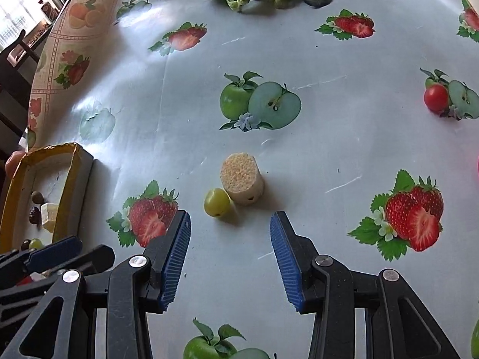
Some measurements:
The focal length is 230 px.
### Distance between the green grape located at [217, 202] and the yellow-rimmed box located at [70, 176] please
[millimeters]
198 mm.

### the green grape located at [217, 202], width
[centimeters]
2.5 cm.

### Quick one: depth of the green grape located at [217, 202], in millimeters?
199 mm.

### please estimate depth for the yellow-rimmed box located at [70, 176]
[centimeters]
24.7 cm.

